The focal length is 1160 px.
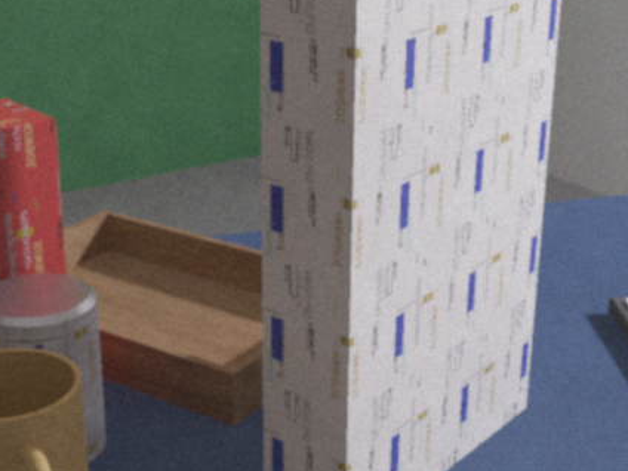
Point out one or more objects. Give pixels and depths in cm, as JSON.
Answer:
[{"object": "mug", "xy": [9, 465], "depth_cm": 57.2}]

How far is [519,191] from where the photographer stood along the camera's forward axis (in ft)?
2.348

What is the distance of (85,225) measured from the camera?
1.015 meters

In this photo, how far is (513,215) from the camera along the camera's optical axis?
717mm

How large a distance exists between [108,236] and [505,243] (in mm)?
445

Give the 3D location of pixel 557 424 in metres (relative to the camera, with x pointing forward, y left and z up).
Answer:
(0.782, -0.161, -0.125)

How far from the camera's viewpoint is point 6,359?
0.634 metres

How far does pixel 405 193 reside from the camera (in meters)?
0.611

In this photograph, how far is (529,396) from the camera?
2.680 ft

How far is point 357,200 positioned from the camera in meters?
0.577

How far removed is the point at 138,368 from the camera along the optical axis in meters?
0.806

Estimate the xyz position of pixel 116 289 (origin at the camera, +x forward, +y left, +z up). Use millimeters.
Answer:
(969, 166, -46)
